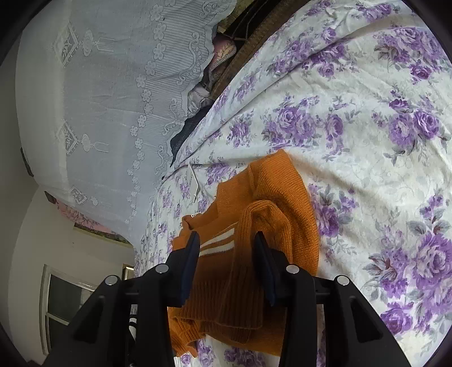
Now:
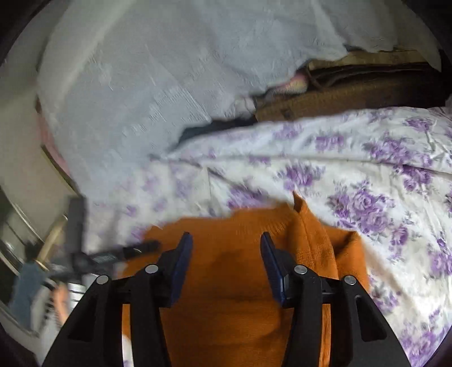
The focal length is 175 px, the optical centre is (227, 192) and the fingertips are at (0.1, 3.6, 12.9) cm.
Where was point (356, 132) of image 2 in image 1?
[264, 62]
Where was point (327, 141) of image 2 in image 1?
[244, 87]
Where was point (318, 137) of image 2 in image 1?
[239, 89]
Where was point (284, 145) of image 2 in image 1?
[221, 113]
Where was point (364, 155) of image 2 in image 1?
[270, 77]
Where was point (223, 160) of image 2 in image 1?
[197, 150]
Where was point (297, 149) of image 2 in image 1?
[228, 110]
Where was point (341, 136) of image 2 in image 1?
[253, 75]
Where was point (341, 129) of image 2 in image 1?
[253, 68]
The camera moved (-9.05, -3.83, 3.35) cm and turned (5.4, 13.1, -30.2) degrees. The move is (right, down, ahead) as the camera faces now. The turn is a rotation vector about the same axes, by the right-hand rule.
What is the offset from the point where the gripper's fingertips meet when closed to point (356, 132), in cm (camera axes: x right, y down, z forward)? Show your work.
Match in image 1: (264, 62)
Lens distortion: too large to triangulate
Depth ≈ 17.3 cm
Right of the camera ≈ 17.2 cm
Down from the camera ≈ -7.9 cm
From the fingertips = (right, down, depth) - fingertips = (17.2, -7.9, 17.3) - (0.1, 3.6, 12.9) = (17.1, -11.5, 4.4) cm
Between the fingers? no
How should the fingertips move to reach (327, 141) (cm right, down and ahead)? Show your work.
Match in image 1: (244, 87)
Lens distortion: too large to triangulate
Depth ≈ 19.3 cm
Right of the camera ≈ 13.1 cm
Down from the camera ≈ -6.6 cm
From the fingertips = (right, down, depth) - fingertips = (13.1, -6.6, 19.3) - (0.1, 3.6, 12.9) = (13.0, -10.2, 6.4) cm
Between the fingers? no
